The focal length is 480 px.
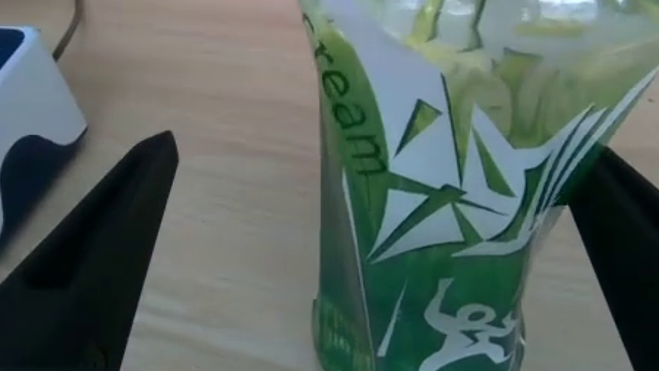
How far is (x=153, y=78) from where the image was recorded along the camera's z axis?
326 millimetres

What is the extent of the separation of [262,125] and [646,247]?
0.738ft

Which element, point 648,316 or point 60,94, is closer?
point 648,316

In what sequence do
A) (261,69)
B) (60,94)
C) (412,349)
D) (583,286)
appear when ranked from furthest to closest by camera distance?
(261,69), (60,94), (583,286), (412,349)

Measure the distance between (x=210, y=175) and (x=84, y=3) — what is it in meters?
0.278

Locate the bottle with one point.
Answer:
(481,164)

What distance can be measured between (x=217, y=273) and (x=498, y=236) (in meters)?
0.148

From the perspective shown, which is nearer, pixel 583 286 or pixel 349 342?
pixel 349 342

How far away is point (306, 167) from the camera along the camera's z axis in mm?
256

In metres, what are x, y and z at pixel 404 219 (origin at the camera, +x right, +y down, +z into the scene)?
(0.014, 0.006, 0.088)

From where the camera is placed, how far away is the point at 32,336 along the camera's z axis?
2.56 inches

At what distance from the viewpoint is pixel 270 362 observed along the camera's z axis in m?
0.181

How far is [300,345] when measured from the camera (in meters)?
0.186

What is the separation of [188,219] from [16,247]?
0.254 ft

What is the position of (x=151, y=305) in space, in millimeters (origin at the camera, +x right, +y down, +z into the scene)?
(-73, 49, 199)

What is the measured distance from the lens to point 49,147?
24.5 centimetres

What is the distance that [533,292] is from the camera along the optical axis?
7.83 inches

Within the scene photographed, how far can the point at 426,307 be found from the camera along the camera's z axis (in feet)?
0.344
